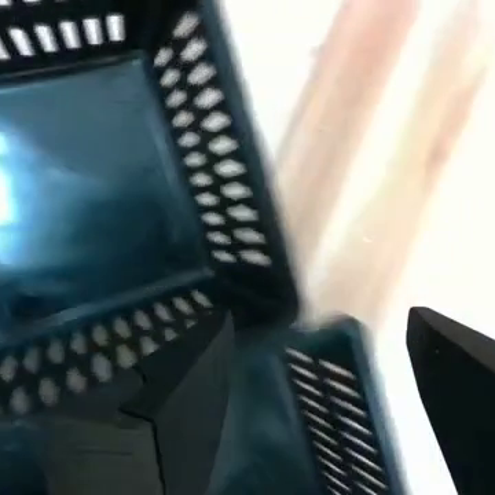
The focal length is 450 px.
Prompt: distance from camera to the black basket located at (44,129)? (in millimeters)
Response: 159 millimetres

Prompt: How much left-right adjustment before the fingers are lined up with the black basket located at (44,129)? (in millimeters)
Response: left by 94 millimetres

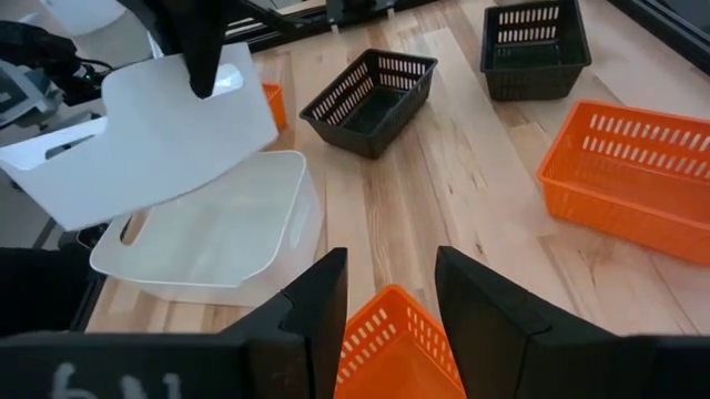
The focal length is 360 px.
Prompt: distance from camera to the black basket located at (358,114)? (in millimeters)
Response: 509 millimetres

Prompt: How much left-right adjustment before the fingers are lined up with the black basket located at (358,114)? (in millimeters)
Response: left by 13 millimetres

